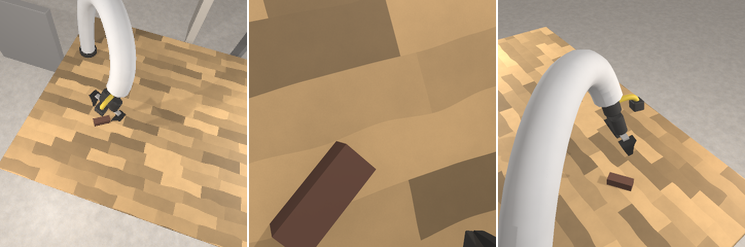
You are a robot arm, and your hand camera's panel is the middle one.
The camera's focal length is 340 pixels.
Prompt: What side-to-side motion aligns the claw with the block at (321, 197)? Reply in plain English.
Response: With respect to the gripper tips, the lateral displacement of the block at (321, 197) is 6 mm left.

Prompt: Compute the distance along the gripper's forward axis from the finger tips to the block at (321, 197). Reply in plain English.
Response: Moving straight along its axis, the tool tip reaches the level of the block at (321, 197) after 106 mm.

